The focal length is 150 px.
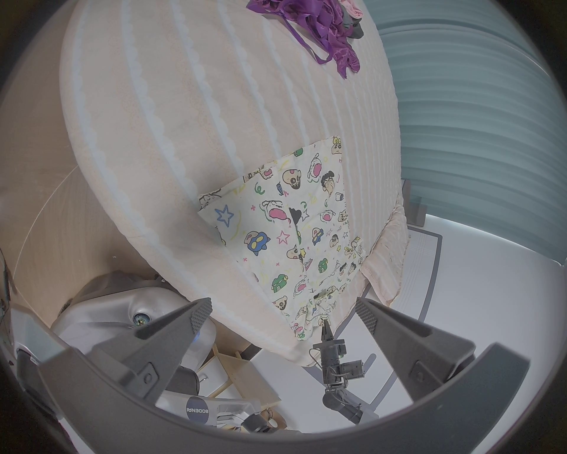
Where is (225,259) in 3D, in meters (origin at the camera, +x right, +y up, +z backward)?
(-0.091, -0.051, -0.230)

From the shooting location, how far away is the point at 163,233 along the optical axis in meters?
0.165

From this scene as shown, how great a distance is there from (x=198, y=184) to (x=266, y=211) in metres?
0.108

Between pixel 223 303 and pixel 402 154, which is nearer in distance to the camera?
pixel 223 303

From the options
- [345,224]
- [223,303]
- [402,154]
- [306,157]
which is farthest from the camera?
[402,154]

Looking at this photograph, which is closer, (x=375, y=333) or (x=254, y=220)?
(x=375, y=333)

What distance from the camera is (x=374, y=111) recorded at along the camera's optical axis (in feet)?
1.538

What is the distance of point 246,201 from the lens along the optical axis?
20.6 centimetres

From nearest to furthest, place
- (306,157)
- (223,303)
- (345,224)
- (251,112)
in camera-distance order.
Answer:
1. (251,112)
2. (223,303)
3. (306,157)
4. (345,224)

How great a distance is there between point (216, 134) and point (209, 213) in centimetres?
10.7

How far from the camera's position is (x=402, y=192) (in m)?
1.230

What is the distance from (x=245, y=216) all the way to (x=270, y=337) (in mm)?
371

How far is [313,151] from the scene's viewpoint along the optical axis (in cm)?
29.1

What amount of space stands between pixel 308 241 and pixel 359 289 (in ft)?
2.443

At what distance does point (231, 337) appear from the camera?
82.9cm

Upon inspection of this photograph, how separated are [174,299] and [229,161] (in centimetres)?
41.7

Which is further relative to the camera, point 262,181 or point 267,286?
point 267,286

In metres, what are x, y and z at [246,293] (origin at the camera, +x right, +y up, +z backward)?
(-0.070, -0.128, -0.275)

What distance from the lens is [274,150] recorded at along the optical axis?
0.240 metres

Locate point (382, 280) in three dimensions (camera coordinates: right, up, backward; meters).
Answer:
(0.581, -0.311, -0.764)

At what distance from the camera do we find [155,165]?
138 mm

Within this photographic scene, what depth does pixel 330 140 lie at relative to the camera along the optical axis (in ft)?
1.016

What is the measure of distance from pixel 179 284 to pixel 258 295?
152 millimetres
